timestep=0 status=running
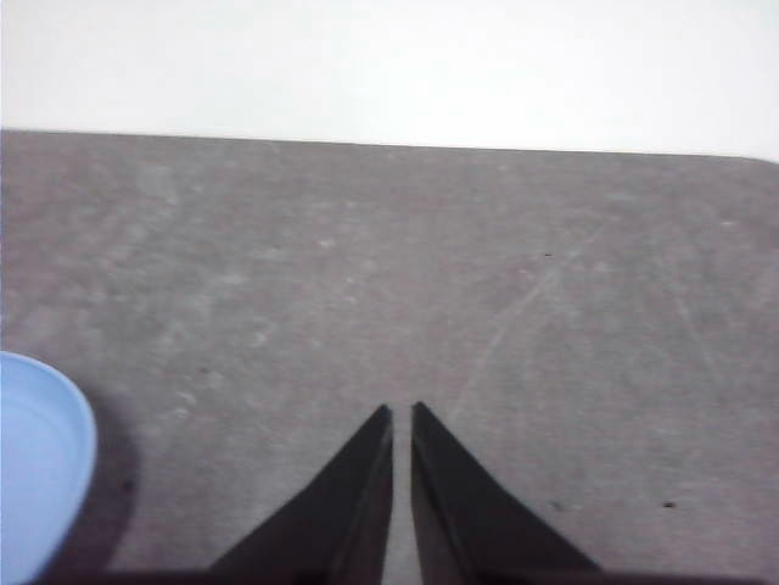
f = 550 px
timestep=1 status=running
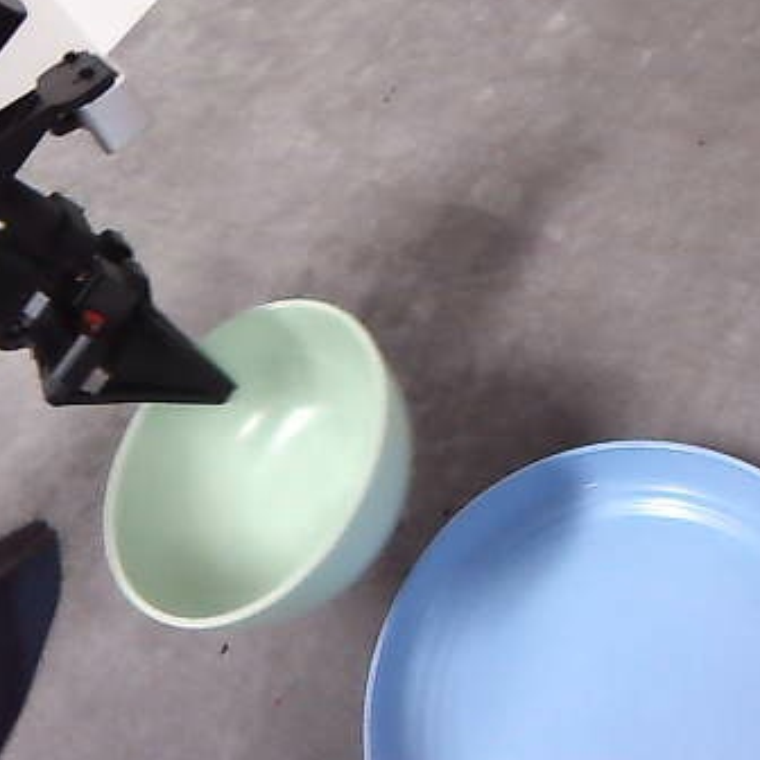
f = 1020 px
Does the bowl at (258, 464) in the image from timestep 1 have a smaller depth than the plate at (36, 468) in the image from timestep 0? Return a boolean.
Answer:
false
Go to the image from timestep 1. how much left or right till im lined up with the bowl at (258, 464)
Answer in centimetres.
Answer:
7.8 to the left
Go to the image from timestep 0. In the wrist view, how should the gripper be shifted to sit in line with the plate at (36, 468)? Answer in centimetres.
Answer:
17.0 to the left, then 9.8 down
